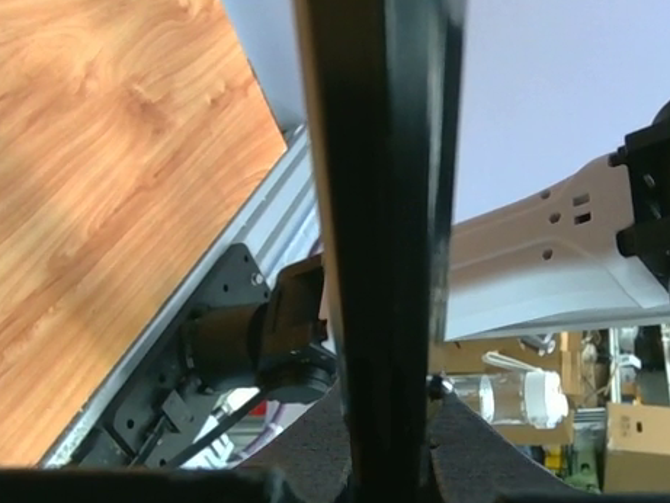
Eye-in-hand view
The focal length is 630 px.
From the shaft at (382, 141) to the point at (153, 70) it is 19.1 inches.
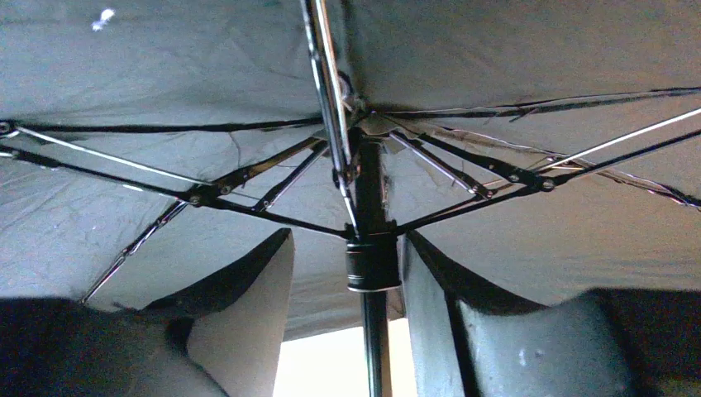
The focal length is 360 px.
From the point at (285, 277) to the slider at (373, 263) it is 1.3 inches.
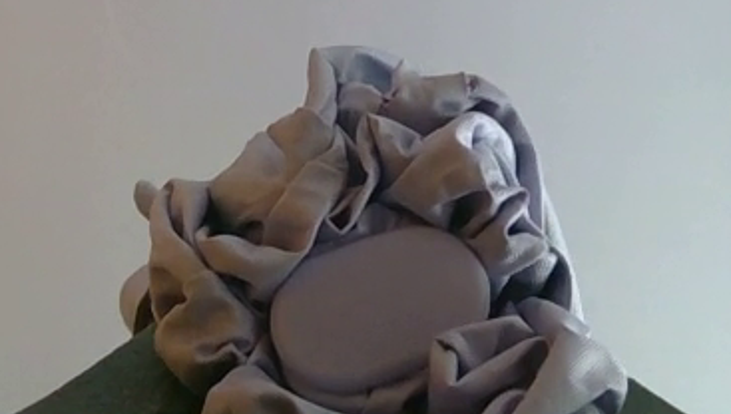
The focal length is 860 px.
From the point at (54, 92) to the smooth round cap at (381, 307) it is 29.4 inches.
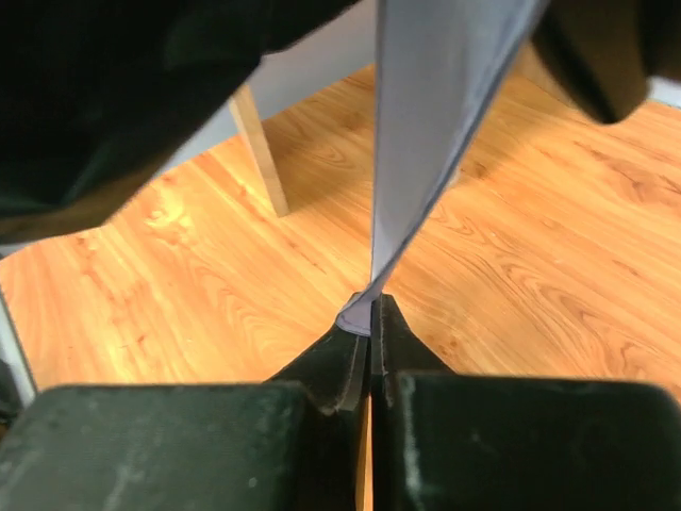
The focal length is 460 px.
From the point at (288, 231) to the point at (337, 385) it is 16.1 inches.
